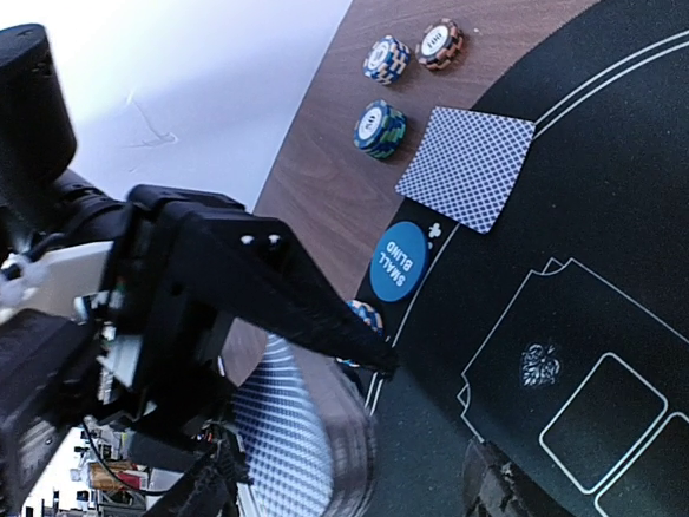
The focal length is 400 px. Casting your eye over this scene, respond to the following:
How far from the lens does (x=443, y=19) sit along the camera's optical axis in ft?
0.88

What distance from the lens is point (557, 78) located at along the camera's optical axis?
0.17 metres

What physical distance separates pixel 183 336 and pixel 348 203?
7.65 inches

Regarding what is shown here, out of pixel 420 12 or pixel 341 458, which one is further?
pixel 420 12

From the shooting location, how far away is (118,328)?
12.2 cm

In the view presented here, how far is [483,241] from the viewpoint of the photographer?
190 mm

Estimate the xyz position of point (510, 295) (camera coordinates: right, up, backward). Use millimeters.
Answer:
(74, -17, -168)

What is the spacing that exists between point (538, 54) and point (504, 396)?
0.18 meters

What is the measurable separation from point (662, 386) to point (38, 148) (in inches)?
9.66

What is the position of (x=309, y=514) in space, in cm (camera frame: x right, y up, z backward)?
(-1.0, -7.2, -9.7)

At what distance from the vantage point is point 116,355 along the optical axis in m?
0.12

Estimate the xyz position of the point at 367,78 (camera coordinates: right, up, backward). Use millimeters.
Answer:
(21, 166, -344)

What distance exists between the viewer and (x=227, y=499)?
8.4 cm

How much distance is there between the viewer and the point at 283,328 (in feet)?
0.39

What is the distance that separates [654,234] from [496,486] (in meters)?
0.11

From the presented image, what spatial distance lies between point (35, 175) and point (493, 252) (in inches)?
8.10

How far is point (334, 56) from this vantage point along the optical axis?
1.411 feet

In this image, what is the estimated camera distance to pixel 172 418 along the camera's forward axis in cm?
14.2

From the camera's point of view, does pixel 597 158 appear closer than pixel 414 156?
Yes

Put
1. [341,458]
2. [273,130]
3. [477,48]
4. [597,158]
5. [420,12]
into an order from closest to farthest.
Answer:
[341,458] → [597,158] → [477,48] → [420,12] → [273,130]

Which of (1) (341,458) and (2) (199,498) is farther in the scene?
(1) (341,458)

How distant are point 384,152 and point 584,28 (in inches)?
6.35

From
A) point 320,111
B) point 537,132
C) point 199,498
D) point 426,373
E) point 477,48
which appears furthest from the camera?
point 320,111
